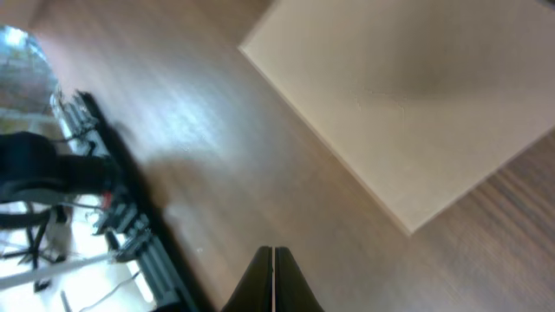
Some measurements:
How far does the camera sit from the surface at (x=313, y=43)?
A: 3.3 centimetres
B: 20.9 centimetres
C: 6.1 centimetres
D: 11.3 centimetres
B: 20.9 centimetres
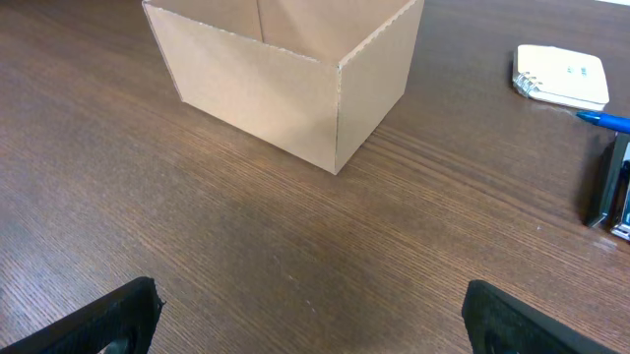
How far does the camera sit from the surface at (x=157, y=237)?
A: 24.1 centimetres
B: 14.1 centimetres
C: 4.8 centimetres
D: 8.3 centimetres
A: 24.1 centimetres
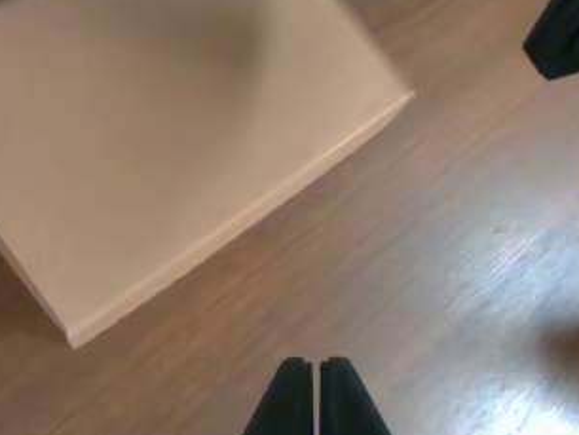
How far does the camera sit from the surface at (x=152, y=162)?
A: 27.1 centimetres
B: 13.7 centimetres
A: 27.1 centimetres
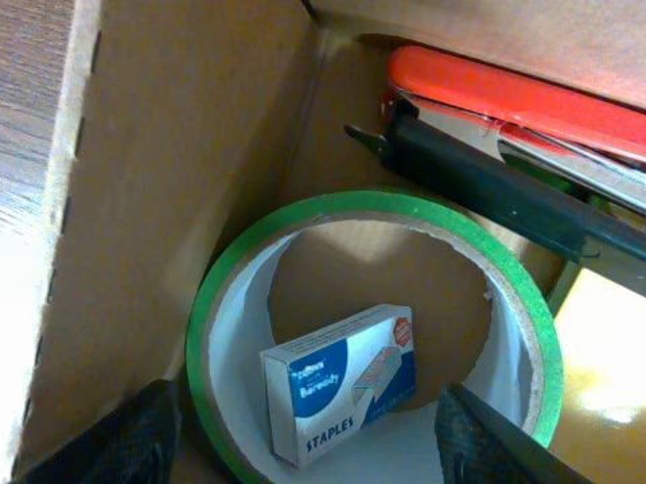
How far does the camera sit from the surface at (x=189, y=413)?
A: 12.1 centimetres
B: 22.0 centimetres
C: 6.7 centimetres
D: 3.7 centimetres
A: 12.1 centimetres
